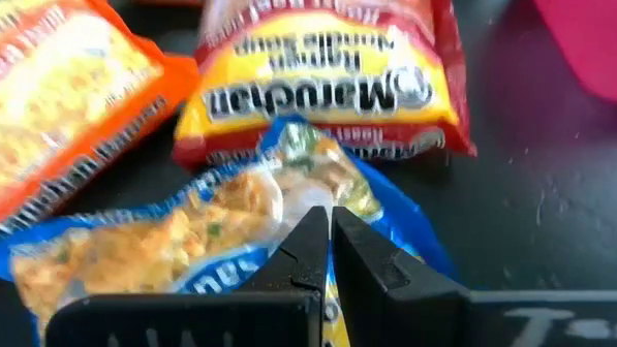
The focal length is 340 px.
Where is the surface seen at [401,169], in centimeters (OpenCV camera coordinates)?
(4.5, -0.2, 16.4)

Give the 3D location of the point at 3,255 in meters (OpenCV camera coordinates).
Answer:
(-0.108, 0.029, 0.119)

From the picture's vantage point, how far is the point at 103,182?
16.5cm

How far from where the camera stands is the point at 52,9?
16.1cm

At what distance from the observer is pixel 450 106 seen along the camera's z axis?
0.473ft

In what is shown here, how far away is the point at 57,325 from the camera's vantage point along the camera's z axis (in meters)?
0.036

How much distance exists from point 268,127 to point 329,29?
5.1 cm

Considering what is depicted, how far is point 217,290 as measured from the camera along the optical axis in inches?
4.07

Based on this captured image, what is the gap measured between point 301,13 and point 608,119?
0.165m

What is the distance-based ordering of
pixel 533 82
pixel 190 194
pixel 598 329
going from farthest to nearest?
pixel 533 82 → pixel 190 194 → pixel 598 329

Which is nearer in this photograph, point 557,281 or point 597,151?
point 557,281

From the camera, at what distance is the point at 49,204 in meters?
0.149

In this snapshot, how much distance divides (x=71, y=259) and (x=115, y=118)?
2.54 inches

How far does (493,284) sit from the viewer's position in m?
0.140

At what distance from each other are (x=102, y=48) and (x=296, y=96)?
94 millimetres

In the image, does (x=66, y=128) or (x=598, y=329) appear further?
(x=66, y=128)

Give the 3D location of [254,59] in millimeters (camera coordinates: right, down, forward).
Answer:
(-23, -49, 146)

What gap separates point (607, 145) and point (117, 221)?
8.80 inches

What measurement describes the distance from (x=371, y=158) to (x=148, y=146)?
0.369ft

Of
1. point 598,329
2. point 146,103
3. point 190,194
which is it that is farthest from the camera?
point 146,103

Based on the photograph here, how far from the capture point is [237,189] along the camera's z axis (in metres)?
0.124

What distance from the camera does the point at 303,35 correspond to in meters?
0.146
